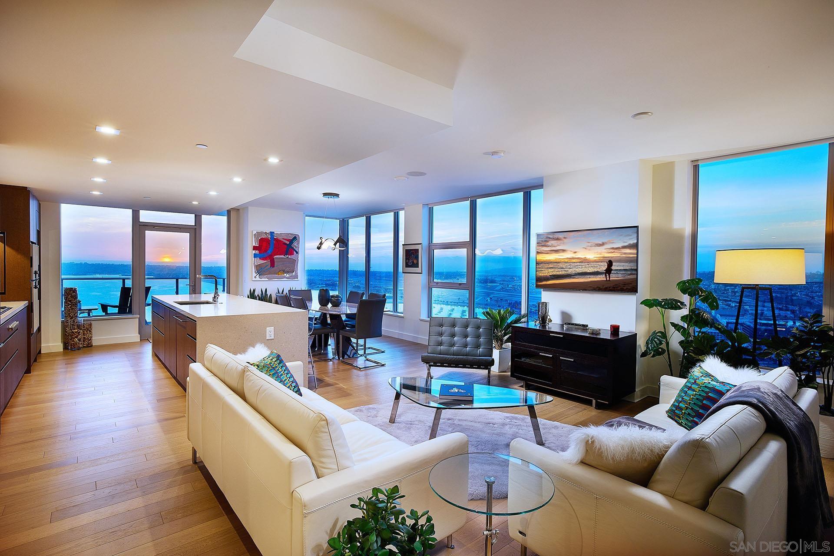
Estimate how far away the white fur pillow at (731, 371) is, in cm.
263.3
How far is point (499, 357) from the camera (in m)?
5.41
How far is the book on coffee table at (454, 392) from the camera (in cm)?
315.4
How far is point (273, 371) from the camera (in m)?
2.63
